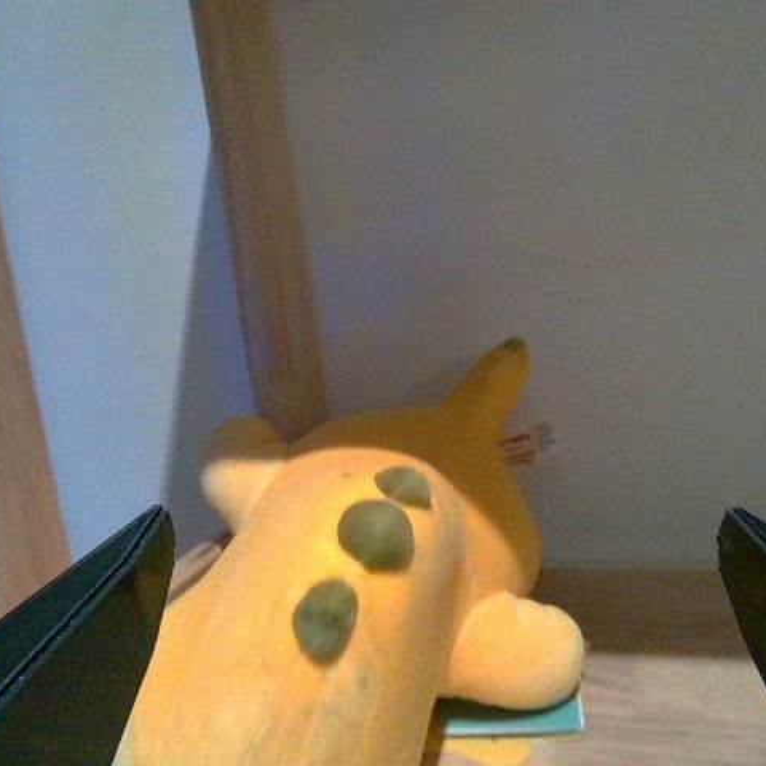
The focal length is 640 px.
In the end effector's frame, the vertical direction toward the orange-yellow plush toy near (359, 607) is down.
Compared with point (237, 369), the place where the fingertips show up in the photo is lower.
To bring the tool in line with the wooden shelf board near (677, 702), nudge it right.
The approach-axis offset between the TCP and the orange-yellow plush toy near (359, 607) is 2.0 in.
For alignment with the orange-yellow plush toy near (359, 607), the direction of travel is left.
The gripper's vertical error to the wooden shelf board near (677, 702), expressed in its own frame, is 6.9 in down.
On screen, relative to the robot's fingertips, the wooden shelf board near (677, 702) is lower.
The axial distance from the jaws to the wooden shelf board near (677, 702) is 3.4 in.
